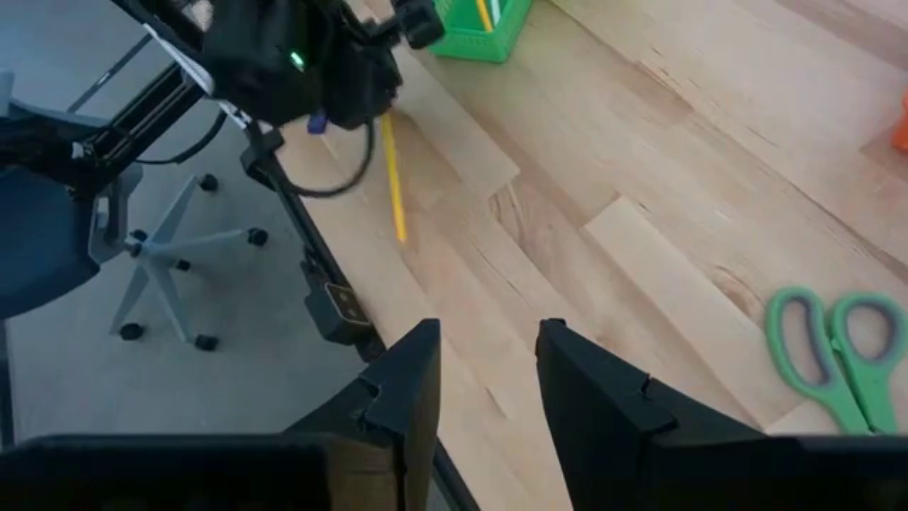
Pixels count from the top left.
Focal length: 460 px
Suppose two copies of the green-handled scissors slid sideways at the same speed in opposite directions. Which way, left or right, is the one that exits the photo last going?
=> left
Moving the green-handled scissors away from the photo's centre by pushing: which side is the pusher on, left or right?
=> left
